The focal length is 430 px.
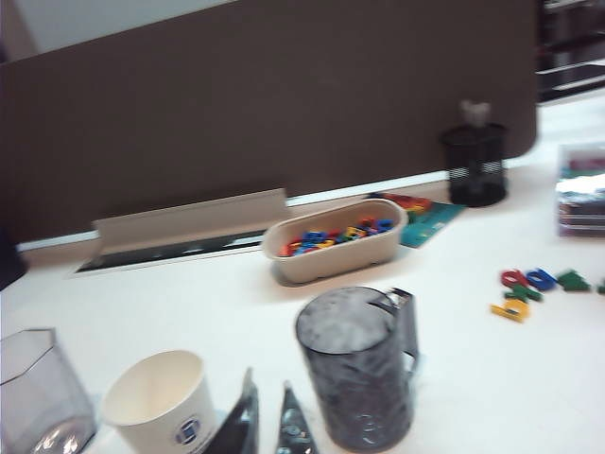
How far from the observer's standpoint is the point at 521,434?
0.304m

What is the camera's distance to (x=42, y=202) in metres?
0.826

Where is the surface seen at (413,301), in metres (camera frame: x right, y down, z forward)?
(0.085, 0.061, 0.345)

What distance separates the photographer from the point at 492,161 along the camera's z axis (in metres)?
0.607

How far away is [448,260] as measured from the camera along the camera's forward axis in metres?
0.517

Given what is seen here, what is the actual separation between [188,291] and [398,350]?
369 millimetres

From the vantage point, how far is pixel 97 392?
1.459 ft

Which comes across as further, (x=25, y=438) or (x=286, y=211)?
(x=286, y=211)

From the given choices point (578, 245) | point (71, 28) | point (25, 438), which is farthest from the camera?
point (71, 28)

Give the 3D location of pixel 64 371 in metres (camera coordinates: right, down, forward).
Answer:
(-0.203, 0.122, 0.361)

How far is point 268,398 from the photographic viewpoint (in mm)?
386

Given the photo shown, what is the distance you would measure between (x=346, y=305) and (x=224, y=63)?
47.5 centimetres

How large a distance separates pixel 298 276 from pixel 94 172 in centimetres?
47.6

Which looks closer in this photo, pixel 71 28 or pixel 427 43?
pixel 427 43

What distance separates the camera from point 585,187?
518mm

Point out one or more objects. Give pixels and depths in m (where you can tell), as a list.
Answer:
- mesh pen holder (473, 164)
- dark tumbler (358, 370): 0.282 m

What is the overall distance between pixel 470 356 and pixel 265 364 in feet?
0.630

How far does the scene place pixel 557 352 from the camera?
36.0 cm
